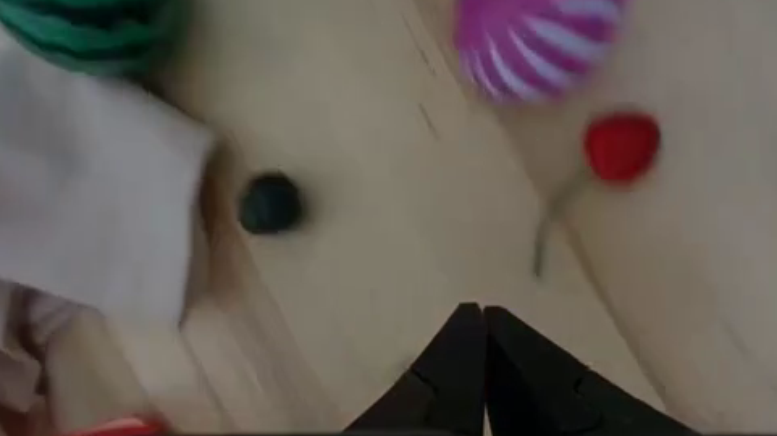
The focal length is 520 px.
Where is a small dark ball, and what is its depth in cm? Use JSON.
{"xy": [270, 202], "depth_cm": 19.5}
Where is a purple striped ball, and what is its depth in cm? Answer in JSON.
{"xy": [543, 20], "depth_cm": 13.9}
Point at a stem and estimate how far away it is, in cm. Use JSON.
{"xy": [543, 238], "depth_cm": 18.8}
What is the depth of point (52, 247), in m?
0.217
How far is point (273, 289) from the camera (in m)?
0.216
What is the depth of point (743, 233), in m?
0.171
